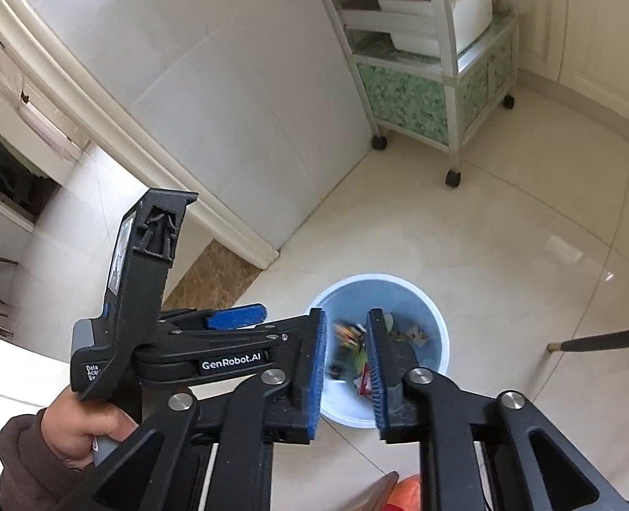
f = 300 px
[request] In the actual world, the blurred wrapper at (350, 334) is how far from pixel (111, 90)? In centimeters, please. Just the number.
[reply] 65.3
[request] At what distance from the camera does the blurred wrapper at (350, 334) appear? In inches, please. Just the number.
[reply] 23.5
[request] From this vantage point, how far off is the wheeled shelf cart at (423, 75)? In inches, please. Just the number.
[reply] 21.0
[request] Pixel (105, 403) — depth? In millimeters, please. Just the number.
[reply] 103
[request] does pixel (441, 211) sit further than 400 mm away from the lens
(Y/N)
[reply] Y
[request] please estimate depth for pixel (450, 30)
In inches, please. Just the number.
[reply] 15.6
